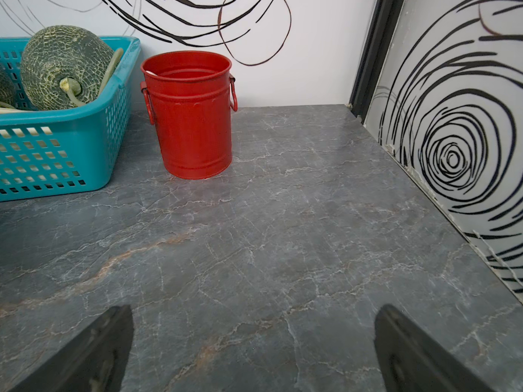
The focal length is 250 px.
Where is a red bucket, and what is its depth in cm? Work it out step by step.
Position in the image: (190, 117)
Endpoints: (184, 51), (197, 179)
Size in pixels = √((197 - 184)² + (179 - 51)²) = 129 px
Actual size ≈ 14.8 cm
Distance = focal length · actual size / size in pixels = 250 · 14.8 / 129 = 28.7 cm
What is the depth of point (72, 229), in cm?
25.1
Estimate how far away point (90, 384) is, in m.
0.07
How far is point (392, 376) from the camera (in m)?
0.08
